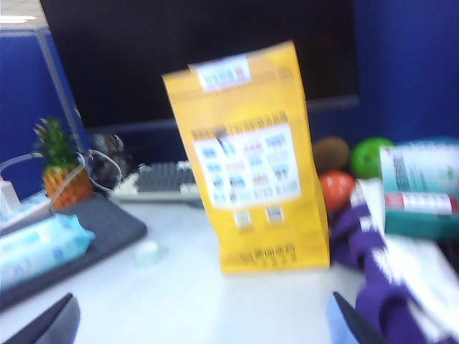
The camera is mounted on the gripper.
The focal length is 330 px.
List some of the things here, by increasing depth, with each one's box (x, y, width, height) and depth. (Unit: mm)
- purple and white cloth: [331, 181, 128, 163]; 291 mm
- yellow paper bag: [163, 42, 166, 230]; 360 mm
- blue plastic packet: [0, 214, 95, 76]; 503 mm
- red tomato: [320, 171, 35, 42]; 511 mm
- green apple: [351, 137, 43, 42]; 517 mm
- brown kiwi: [313, 136, 37, 37]; 533 mm
- black tray: [0, 195, 147, 115]; 616 mm
- black monitor: [41, 0, 317, 133]; 674 mm
- pineapple: [34, 118, 59, 92]; 759 mm
- computer keyboard: [110, 161, 90, 40]; 770 mm
- white power strip: [0, 191, 51, 40]; 797 mm

